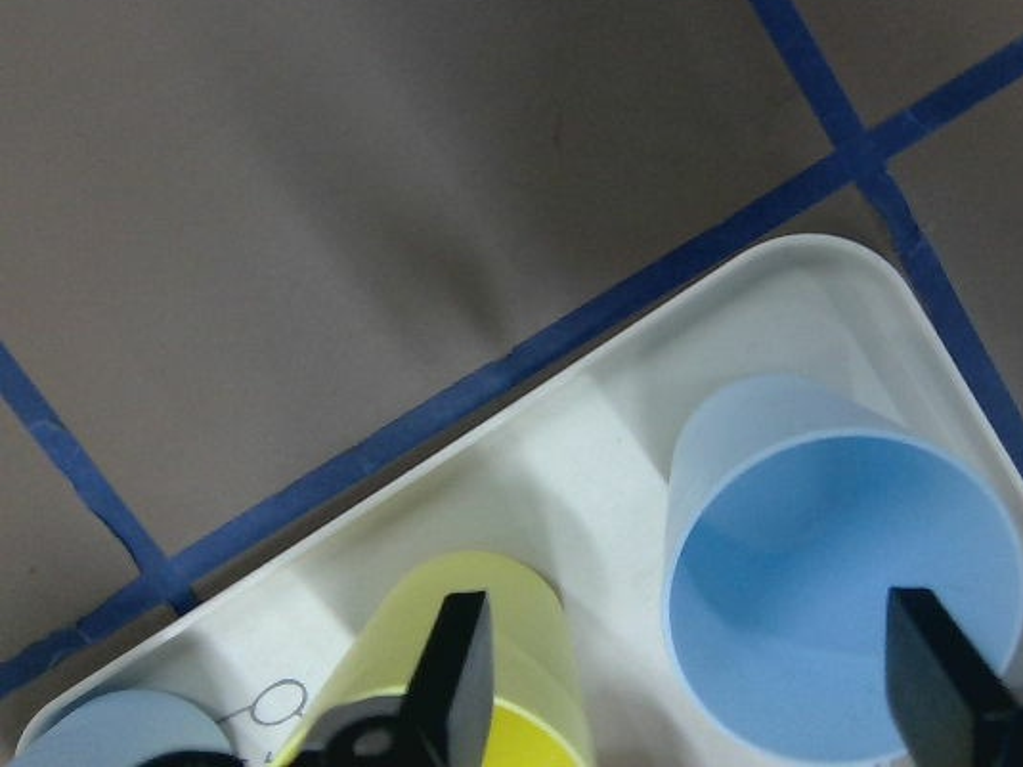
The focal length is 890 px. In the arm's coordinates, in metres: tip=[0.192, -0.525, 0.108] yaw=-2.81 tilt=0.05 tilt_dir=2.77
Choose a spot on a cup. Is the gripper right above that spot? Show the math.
Cup: at (809, 507)
Going straight down, the gripper lands at: (674, 573)
Gap right in the image ≈ 0.047 m
Gap up in the image ≈ -0.016 m, after correcting for the viewing angle (in raw pixels, the point is above the landing spot)
Image right, in the arm's axes = (cos(yaw), sin(yaw)) = (cos(-2.81), sin(-2.81)) = (-0.946, -0.326)
Image up, in the arm's axes = (-sin(yaw), cos(yaw)) = (0.326, -0.946)
Move = gap right * image right + gap up * image up = 0.047 * (-0.946, -0.326) + (-0.016) * (0.326, -0.946) = (-0.050, 0.000) m
New position = tip + move = (0.192, -0.525) + (-0.050, 0.000) = (0.142, -0.525) m
Distance to move = sqrt((-0.050)^2 + 0.000^2) = 0.050 m
Lined up (within 0.02 m)? 0.050 >= 0.02, so no
